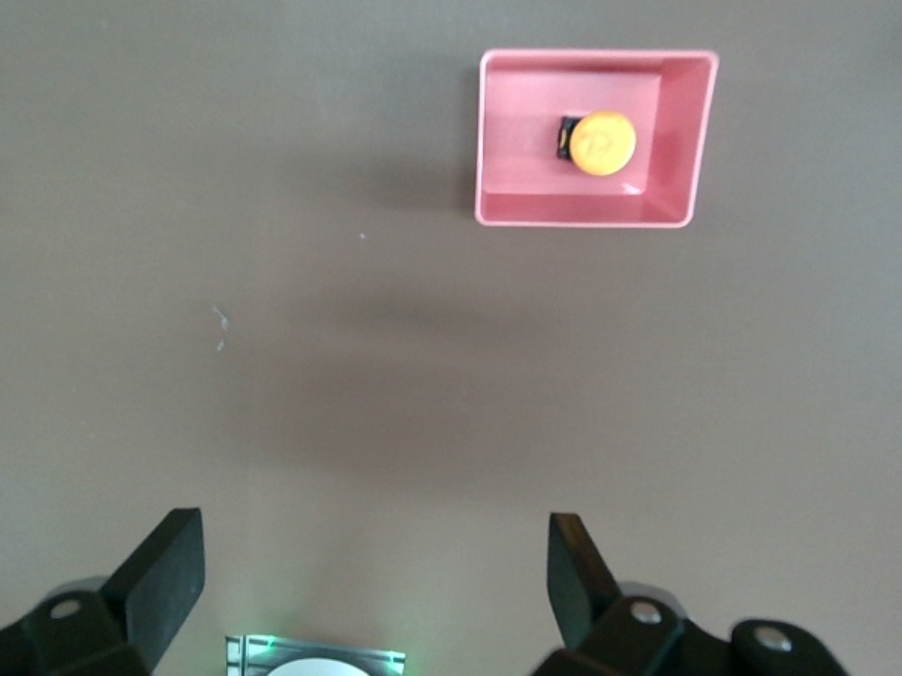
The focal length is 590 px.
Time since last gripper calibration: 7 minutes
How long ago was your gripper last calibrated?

7 minutes ago

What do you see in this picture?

I see a pink bin with a round yellow object and a small dark item inside it, on a plain grey-brown surface, with my two black gripper fingers at the bottom and part of a shiny object between them.

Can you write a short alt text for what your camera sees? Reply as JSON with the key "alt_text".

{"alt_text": "A pink rectangular bin holding a round yellow object and a small black item, on a plain grey-brown surface, with black gripper fingers in the foreground."}

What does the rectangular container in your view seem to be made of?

Smooth plastic

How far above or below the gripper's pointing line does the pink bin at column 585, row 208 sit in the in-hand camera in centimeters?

Up by 10.5 centimeters.

